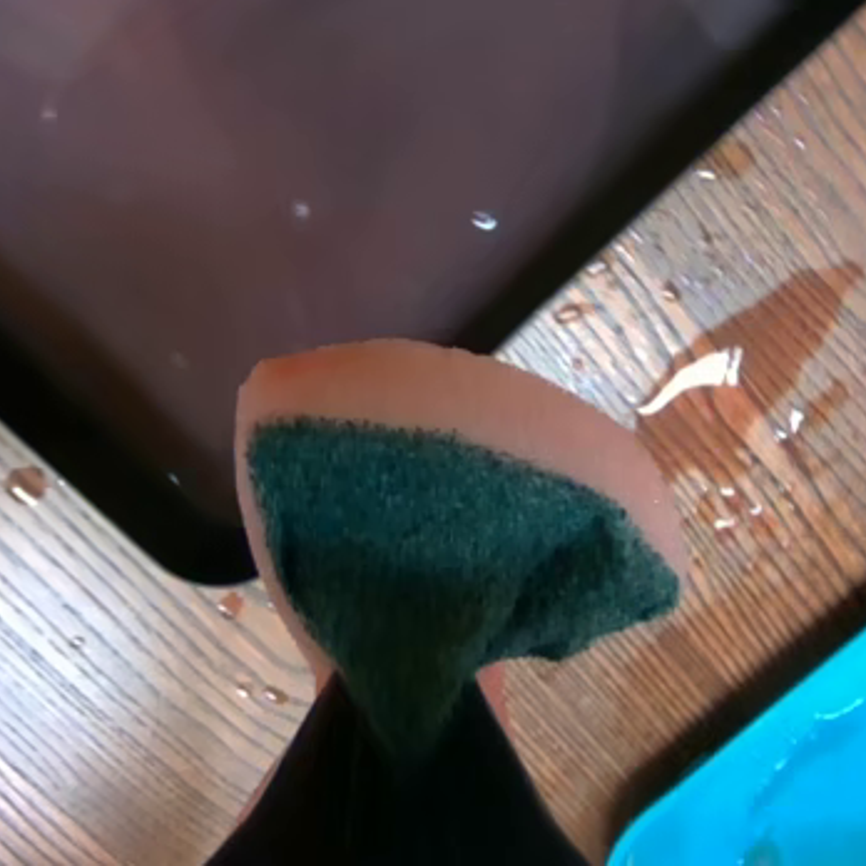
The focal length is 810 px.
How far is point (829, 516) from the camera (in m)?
0.285
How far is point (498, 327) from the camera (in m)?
0.243
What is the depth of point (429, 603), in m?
0.084
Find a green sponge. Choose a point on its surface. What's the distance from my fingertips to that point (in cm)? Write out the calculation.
Where the fingertips would meet: at (389, 707), depth ≈ 9.5 cm
Green sponge: at (459, 563), depth ≈ 8.6 cm
Forward = object depth - fingertip depth = 8.6 - 9.5 = -0.9 cm
Right of the fingertips ≈ 0.8 cm
Down from the fingertips ≈ -1.9 cm
Straight-line distance = sqrt(forward^2 + right^2 + down^2) = sqrt((-0.9)^2 + 0.8^2 + (-1.9)^2) = 2.2 cm
